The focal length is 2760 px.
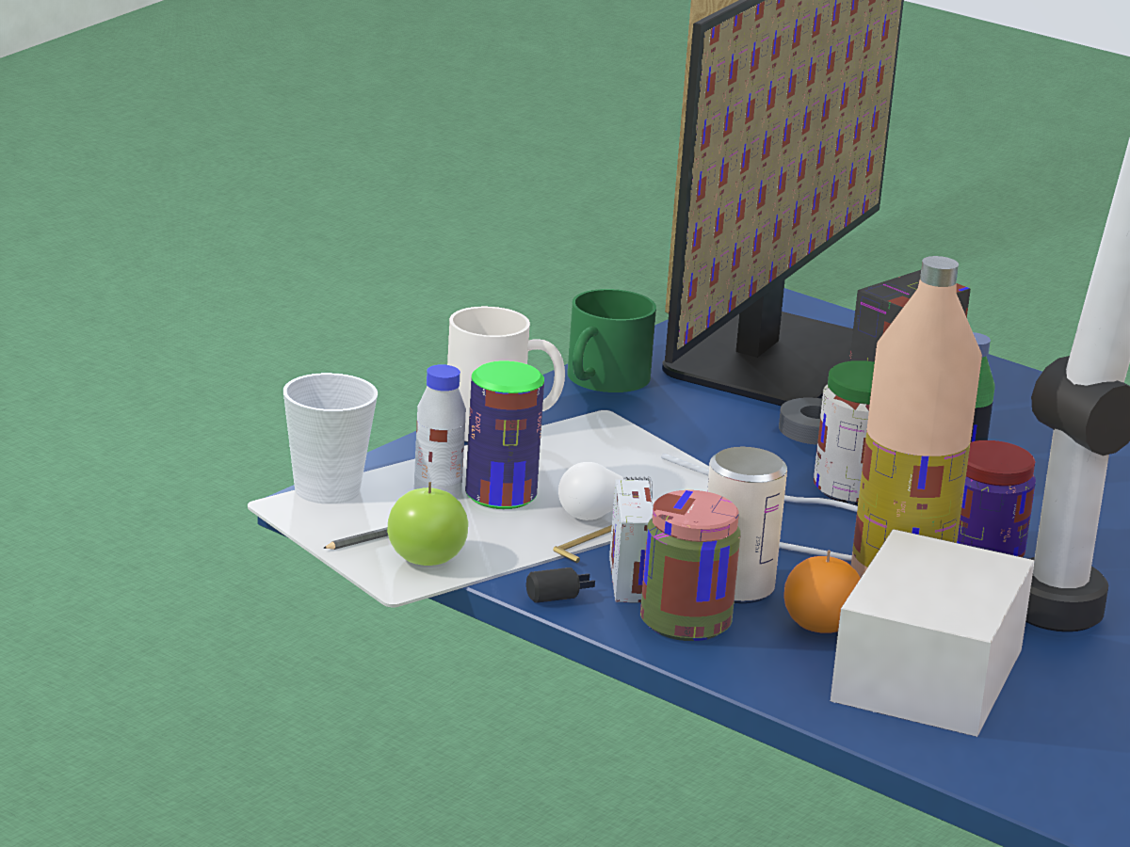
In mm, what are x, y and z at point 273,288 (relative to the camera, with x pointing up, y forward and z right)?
(253, 5184, -547)

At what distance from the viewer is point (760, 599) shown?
238.1 centimetres

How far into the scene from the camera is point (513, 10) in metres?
7.038

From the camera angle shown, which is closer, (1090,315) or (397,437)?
(1090,315)

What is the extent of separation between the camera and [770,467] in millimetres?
2346

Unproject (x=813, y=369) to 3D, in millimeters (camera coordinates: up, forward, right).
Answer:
(56, 2842, 255)

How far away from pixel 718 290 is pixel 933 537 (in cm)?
44.4

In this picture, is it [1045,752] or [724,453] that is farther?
[724,453]

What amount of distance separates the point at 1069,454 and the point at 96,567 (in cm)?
212.1

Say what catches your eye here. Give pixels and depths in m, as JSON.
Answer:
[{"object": "can", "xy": [504, 435], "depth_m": 2.476}]

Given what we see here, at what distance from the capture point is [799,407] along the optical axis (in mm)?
2726

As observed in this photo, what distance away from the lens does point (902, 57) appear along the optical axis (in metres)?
6.870

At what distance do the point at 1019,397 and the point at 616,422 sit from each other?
436mm

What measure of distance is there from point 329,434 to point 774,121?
57.5cm

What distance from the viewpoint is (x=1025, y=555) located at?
2.499 metres

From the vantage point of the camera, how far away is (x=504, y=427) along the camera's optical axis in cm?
247.3

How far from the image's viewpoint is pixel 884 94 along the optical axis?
2.989 m

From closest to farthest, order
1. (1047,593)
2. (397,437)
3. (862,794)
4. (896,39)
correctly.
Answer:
(1047,593) → (896,39) → (862,794) → (397,437)
